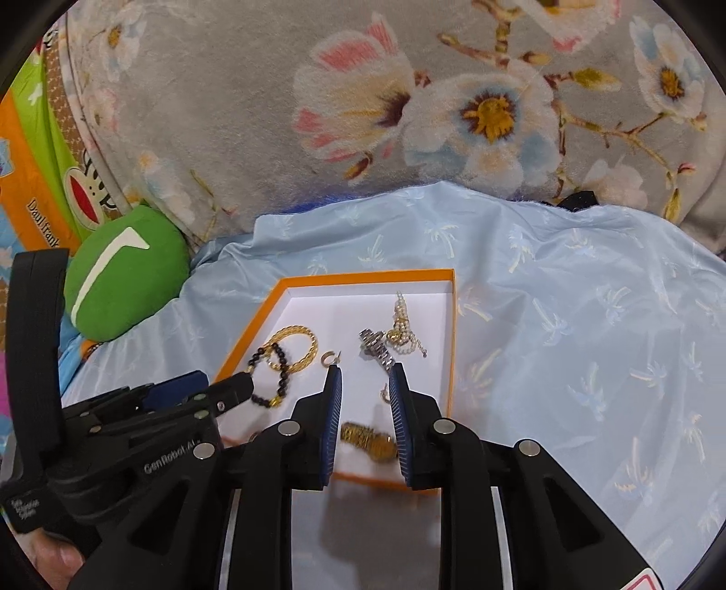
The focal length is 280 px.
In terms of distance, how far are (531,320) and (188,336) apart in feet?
1.359

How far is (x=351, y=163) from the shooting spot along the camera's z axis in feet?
1.186

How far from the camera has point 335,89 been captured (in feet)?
0.889

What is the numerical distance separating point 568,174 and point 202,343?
556 mm

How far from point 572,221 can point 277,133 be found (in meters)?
0.424

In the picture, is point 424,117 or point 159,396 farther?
point 424,117

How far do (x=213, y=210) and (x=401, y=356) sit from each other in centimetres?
45.5

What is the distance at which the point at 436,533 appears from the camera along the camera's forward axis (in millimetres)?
126

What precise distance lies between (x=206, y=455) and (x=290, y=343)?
0.235 metres

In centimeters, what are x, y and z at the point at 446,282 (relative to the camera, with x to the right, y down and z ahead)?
(8.3, -2.3, 27.9)

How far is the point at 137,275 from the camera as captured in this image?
426mm

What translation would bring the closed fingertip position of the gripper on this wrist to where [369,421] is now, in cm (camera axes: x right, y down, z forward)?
(0.2, 5.3, 7.5)

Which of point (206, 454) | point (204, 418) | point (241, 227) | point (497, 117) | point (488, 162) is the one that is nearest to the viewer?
point (206, 454)

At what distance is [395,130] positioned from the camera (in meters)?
0.309

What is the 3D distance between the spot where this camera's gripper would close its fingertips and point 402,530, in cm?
10.8

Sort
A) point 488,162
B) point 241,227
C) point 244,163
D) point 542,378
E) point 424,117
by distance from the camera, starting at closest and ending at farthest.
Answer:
point 542,378 < point 424,117 < point 488,162 < point 244,163 < point 241,227

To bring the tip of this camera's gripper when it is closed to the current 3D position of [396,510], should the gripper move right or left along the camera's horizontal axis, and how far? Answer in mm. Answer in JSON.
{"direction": "right", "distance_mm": 19}

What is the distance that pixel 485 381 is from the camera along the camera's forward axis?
19.7 cm

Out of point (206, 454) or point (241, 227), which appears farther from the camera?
point (241, 227)

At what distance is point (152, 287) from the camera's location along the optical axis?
1.447 ft

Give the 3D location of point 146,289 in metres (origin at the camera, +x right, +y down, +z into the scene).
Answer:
(-0.433, -0.030, 0.434)

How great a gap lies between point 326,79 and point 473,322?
327 millimetres

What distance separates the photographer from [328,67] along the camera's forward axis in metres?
0.246

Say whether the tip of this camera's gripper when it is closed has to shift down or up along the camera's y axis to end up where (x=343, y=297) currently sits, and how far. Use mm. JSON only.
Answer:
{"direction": "up", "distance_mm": 45}

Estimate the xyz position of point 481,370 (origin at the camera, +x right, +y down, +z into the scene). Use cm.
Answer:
(9.2, 5.2, 20.5)

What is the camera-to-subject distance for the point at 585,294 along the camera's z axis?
222mm

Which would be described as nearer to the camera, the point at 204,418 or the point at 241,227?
the point at 204,418
